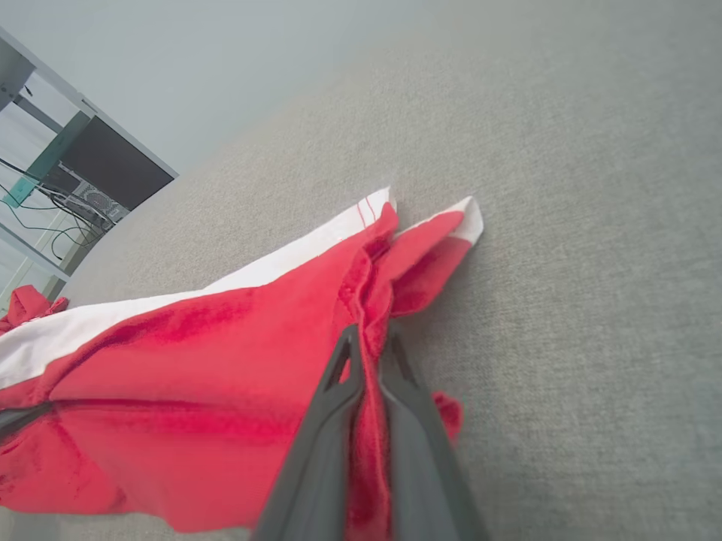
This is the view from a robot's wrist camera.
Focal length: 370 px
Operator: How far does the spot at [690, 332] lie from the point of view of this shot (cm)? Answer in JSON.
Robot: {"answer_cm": 9.1}
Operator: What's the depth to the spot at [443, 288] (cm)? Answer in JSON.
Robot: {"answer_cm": 13.8}
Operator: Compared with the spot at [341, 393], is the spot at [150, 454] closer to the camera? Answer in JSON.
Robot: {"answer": false}
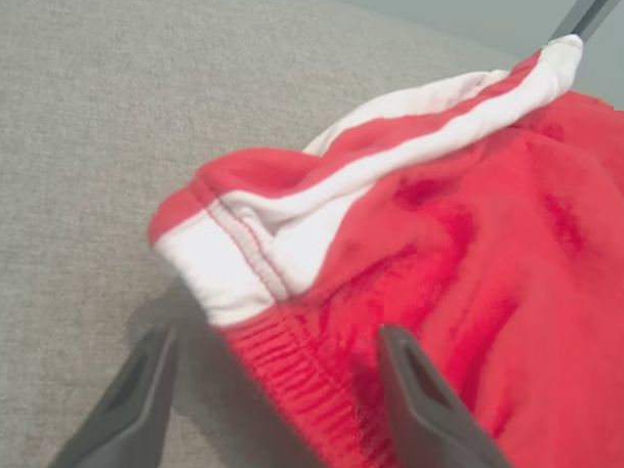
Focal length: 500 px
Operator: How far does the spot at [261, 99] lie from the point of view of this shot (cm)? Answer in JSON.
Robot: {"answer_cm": 22.6}
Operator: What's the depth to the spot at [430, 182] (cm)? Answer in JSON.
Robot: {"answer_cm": 16.1}
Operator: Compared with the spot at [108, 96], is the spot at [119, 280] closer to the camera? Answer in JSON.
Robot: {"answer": true}
